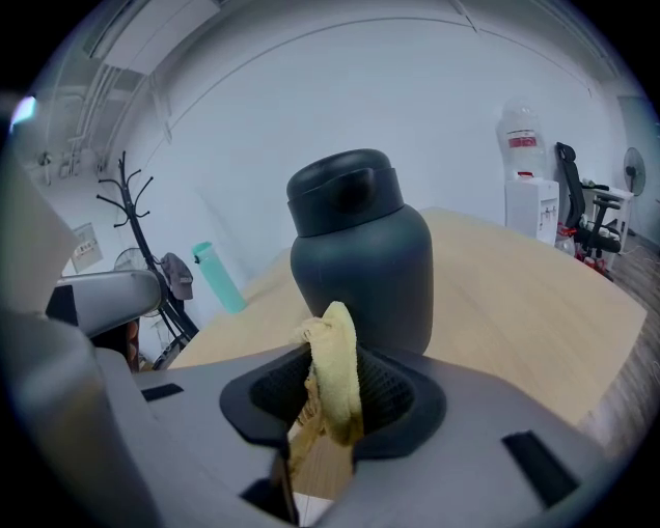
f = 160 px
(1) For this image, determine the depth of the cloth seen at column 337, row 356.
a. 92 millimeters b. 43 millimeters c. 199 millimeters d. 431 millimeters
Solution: a
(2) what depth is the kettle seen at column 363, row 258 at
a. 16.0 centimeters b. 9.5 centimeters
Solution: b
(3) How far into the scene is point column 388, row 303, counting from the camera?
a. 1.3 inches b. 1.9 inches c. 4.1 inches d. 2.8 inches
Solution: c
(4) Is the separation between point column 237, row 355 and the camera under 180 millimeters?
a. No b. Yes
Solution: a
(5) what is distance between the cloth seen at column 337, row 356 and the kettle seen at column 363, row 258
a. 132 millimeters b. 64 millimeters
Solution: b
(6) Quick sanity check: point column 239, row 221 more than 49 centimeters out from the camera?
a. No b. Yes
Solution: b
